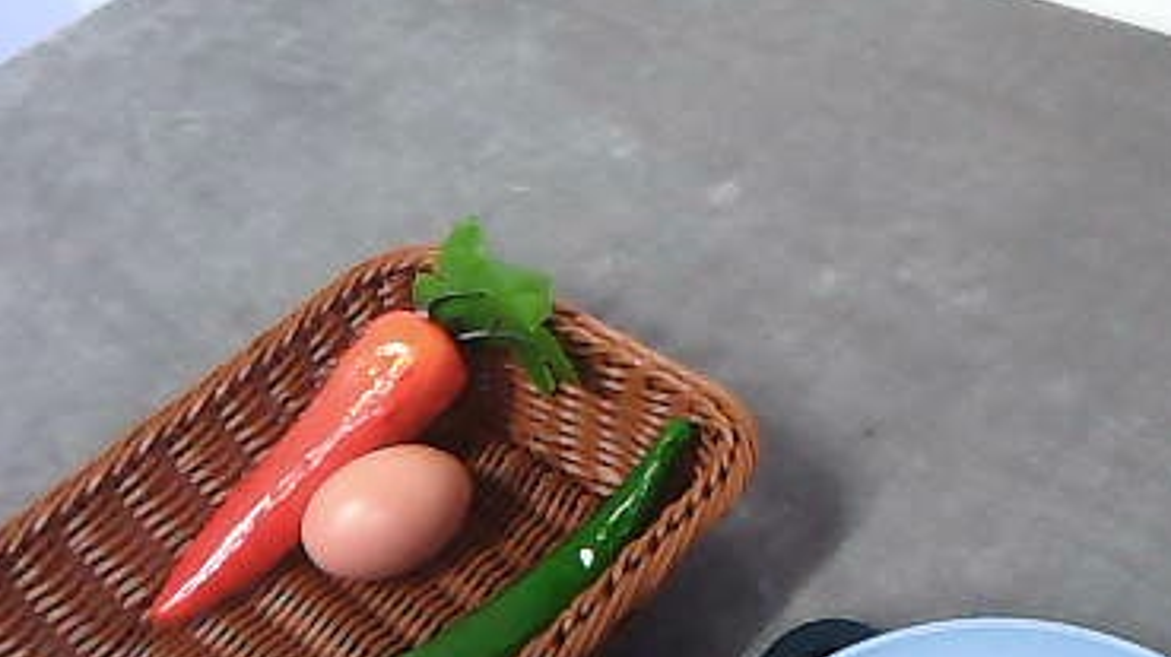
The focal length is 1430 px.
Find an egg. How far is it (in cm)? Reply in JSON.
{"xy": [388, 506], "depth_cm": 49.0}
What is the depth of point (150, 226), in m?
0.69
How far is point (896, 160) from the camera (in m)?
0.67
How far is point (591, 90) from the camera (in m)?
0.73
